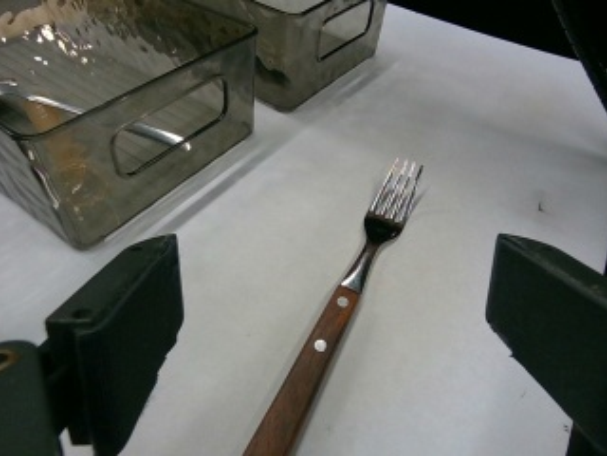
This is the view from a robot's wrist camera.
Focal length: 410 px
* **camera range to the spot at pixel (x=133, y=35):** 13 inches.
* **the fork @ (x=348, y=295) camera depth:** 8 inches.
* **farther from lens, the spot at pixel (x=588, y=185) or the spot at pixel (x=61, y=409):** The spot at pixel (x=588, y=185).
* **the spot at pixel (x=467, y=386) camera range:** 8 inches.
